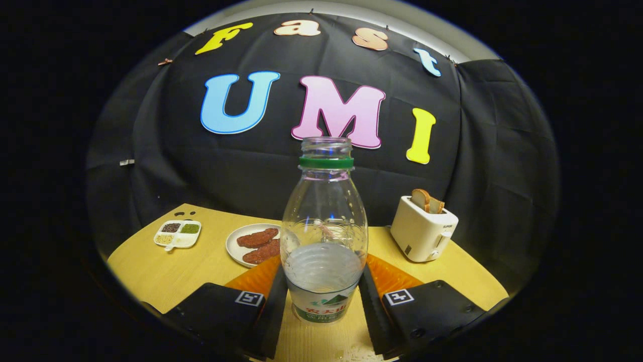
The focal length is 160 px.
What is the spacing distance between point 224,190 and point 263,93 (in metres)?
0.442

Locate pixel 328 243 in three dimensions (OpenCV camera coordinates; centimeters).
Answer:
(0.2, 3.6, 8.6)

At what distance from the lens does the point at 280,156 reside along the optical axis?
550mm

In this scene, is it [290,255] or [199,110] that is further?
[199,110]

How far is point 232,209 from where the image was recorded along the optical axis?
1.909ft

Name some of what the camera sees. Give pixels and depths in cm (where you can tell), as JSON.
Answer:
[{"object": "desk", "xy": [166, 276]}, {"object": "bottle", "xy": [323, 236], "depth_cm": 8.6}]

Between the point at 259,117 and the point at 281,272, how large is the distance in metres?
0.563

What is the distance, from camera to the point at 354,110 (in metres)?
0.554

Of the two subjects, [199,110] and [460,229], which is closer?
[199,110]

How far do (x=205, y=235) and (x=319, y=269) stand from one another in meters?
0.486

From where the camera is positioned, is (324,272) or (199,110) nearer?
(324,272)

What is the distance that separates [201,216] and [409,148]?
0.916 meters

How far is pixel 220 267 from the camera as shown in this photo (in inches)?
11.11

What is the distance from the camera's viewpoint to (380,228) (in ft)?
1.911

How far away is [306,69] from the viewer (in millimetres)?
473

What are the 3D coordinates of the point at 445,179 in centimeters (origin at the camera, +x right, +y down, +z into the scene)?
(68.9, -5.5, 76.4)

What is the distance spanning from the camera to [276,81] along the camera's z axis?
46.7cm

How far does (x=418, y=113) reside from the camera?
617mm
